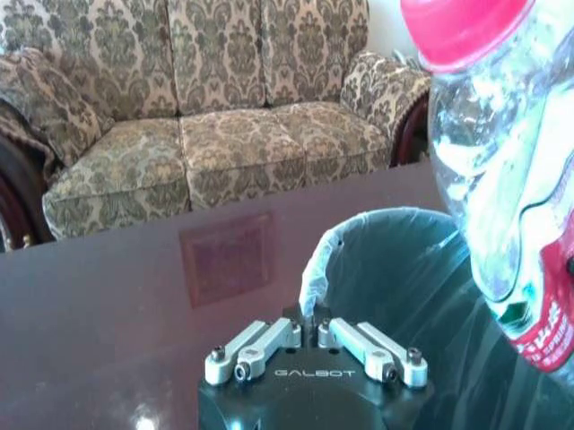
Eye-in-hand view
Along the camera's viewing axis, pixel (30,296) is 66 centimeters out.
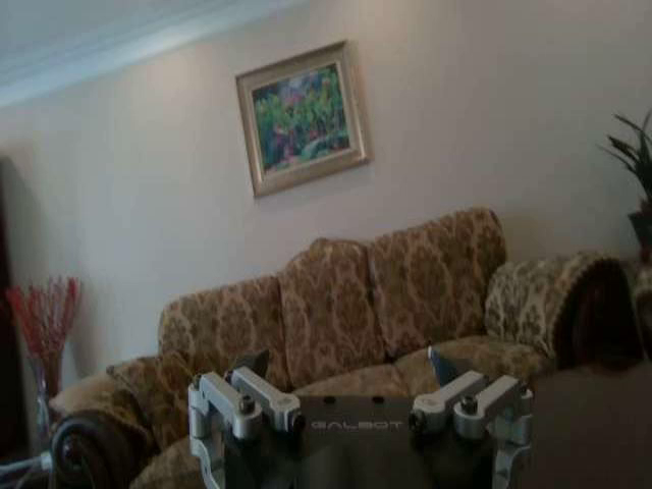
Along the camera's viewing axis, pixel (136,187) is 228 centimeters out.
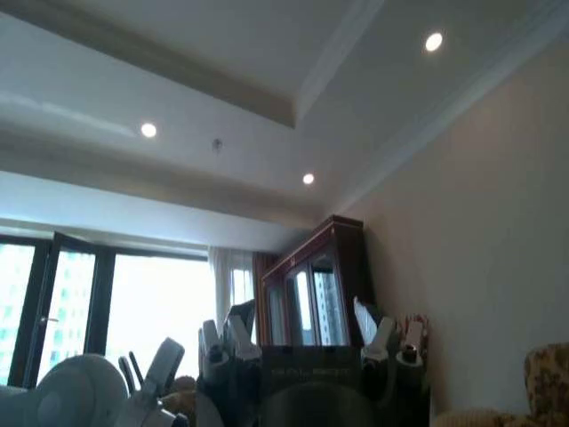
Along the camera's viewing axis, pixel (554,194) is 175 centimeters out.
